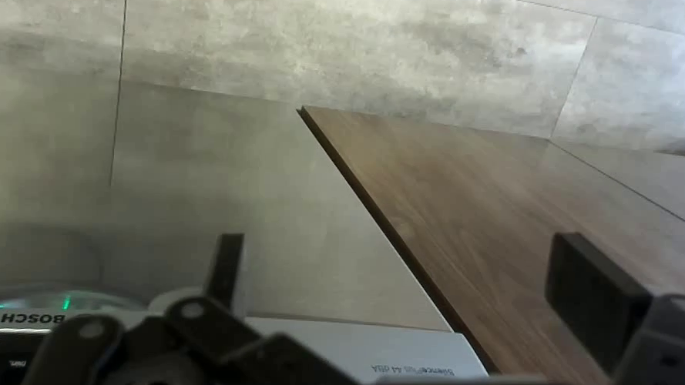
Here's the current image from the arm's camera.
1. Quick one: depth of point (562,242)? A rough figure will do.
162 millimetres
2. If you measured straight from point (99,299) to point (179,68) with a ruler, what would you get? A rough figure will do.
681 millimetres
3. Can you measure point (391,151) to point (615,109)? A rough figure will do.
695 millimetres
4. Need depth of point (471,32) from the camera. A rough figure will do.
1106 millimetres
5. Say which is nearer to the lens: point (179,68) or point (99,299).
Point (99,299)
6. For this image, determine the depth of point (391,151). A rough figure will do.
834 millimetres
